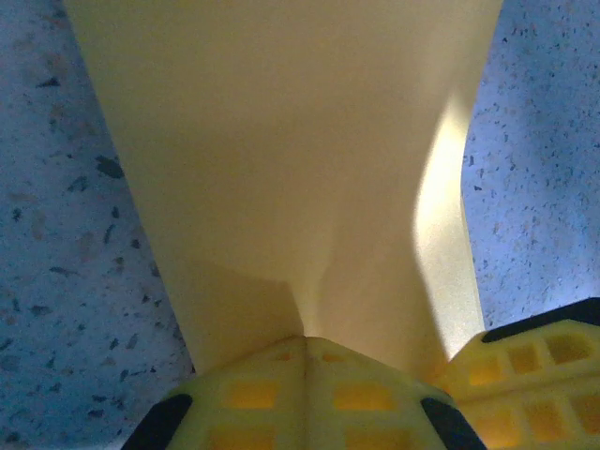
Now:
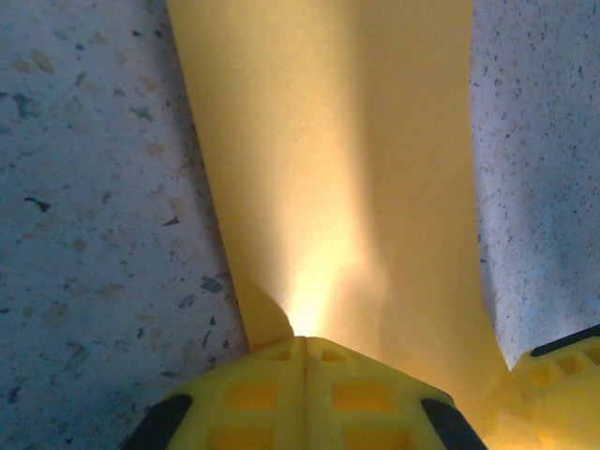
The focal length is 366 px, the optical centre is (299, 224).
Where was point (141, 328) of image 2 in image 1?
[17, 210]
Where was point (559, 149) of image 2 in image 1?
[575, 66]
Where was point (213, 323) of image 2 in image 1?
[116, 216]
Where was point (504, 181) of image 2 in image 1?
[502, 95]
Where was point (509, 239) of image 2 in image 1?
[511, 167]
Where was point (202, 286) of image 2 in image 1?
[99, 168]
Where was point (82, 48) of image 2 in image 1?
out of view
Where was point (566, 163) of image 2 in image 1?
[585, 85]
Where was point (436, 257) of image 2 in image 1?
[414, 174]
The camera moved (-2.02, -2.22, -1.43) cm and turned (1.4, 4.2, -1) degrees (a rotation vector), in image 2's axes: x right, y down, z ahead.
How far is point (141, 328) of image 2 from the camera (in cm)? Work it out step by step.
Match in image 1: (17, 210)
Lens distortion: small
Without the rotation = (17, 210) rotated by (-1.4, -4.2, 1) degrees = (-28, 213)
Parallax in x = -28 − 141 = -169 px
Pixels from centre = -28 − 299 = -327 px
Depth = (focal length × move right − pixels from centre × move ahead) ÷ parallax = (366 × (-2.02) − (-327) × (-1.43)) ÷ (-169) = (-739.32 − 467.61) ÷ (-169) = -1206.93 ÷ (-169) = 7.1 cm
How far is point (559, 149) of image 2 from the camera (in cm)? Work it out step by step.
Match in image 1: (575, 66)
Lens distortion: small
Without the rotation = (575, 66) rotated by (-1.4, -4.2, 1) degrees = (535, 88)
Parallax in y = 88 − 149 = -61 px
Pixels from centre = 88 − 224 = -136 px
Depth = (focal length × move down − pixels from centre × move ahead) ÷ parallax = (366 × (-2.22) − (-136) × (-1.43)) ÷ (-61) = (-812.52 − 194.48) ÷ (-61) = -1007 ÷ (-61) = 16.5 cm
